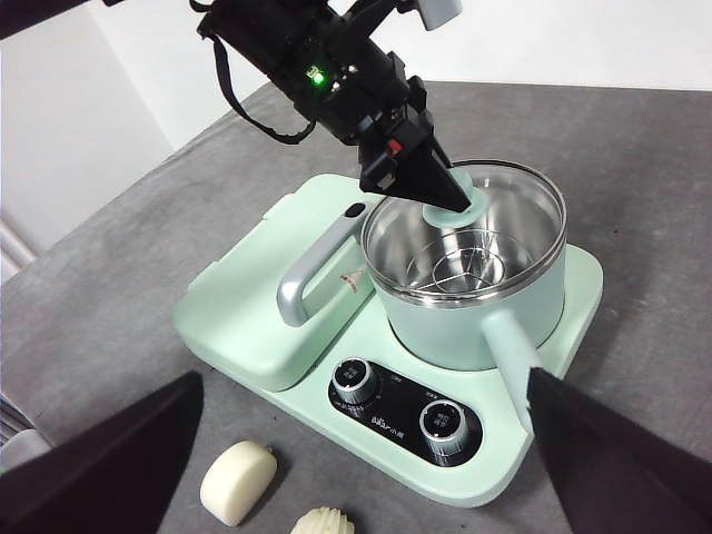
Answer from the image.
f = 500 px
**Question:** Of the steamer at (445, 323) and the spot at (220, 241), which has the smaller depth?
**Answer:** the steamer at (445, 323)

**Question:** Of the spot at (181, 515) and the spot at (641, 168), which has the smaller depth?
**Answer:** the spot at (181, 515)

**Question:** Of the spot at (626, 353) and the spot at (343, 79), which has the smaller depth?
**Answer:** the spot at (343, 79)

